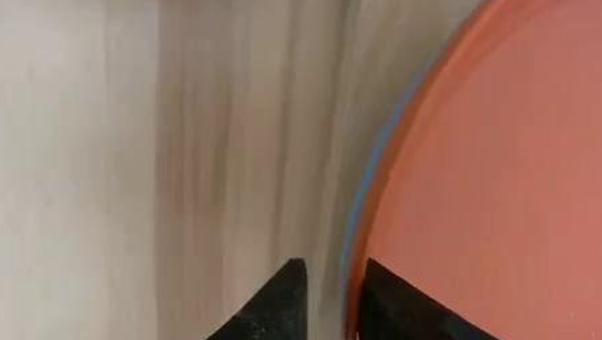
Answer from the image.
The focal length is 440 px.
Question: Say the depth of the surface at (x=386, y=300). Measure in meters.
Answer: The surface at (x=386, y=300) sits about 0.080 m away.

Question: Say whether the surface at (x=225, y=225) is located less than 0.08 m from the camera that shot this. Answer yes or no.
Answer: no

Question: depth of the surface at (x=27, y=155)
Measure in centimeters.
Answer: The surface at (x=27, y=155) sits about 16.6 cm away.

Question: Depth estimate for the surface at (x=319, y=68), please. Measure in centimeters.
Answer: 18.7 cm.

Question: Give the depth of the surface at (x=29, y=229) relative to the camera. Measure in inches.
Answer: The camera is 6.8 in from the surface at (x=29, y=229).

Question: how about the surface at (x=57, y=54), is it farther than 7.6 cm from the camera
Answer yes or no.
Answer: yes

